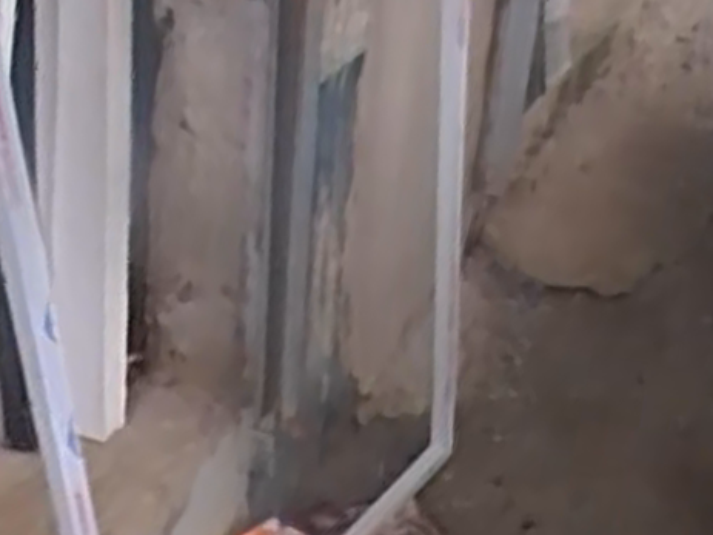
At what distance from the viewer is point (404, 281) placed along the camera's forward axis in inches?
72.23

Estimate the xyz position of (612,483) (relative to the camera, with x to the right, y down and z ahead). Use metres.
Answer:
(0.448, 0.378, 2.096)

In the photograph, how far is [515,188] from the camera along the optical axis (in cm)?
225.9

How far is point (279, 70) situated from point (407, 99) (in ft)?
0.760

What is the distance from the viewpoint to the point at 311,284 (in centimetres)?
163.0

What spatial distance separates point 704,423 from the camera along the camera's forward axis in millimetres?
2196

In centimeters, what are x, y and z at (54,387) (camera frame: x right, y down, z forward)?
(-28.7, 11.5, 120.8)

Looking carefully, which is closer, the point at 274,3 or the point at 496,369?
the point at 274,3

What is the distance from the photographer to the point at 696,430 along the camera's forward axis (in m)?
2.196

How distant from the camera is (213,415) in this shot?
5.555ft

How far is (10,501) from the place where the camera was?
1.482 meters

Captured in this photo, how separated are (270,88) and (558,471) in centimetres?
97.9

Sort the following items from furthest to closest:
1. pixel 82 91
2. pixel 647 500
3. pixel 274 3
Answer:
1. pixel 647 500
2. pixel 82 91
3. pixel 274 3

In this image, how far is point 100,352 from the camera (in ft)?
5.333

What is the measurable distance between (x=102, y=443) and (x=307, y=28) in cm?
63.4

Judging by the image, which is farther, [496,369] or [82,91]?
[496,369]

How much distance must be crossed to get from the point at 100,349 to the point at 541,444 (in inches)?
33.84

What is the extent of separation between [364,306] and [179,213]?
36.1cm

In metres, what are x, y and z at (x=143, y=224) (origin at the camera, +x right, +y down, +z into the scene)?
(-0.275, -0.057, 1.634)

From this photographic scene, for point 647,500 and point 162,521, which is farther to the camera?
point 647,500

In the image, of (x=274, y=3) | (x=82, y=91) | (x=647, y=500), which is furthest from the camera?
(x=647, y=500)

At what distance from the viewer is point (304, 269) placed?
1.608 m

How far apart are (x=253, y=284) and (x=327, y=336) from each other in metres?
0.170
